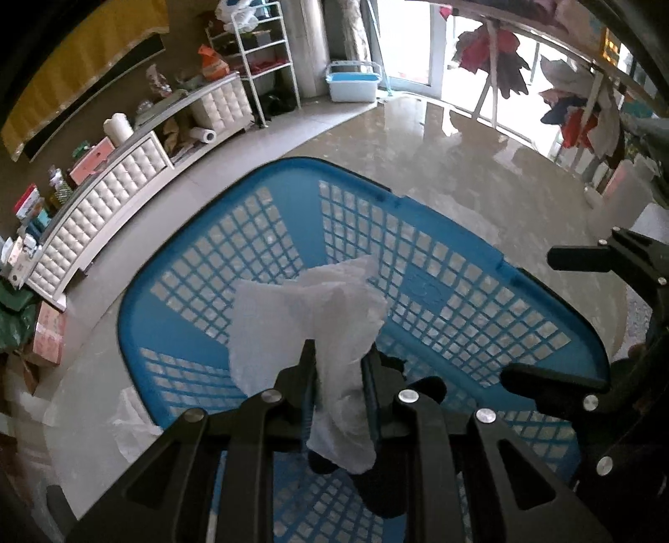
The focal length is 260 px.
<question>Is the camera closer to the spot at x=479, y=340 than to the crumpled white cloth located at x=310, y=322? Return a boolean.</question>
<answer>False</answer>
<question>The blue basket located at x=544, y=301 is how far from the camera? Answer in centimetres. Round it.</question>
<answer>9</answer>
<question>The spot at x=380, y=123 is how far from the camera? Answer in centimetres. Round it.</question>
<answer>42</answer>
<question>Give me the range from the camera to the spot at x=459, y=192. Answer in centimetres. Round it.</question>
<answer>31</answer>
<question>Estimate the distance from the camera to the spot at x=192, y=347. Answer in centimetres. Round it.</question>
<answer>16</answer>
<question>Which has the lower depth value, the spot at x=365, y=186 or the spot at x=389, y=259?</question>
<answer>spot at x=365, y=186</answer>
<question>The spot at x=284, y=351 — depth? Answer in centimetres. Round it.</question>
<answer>12</answer>
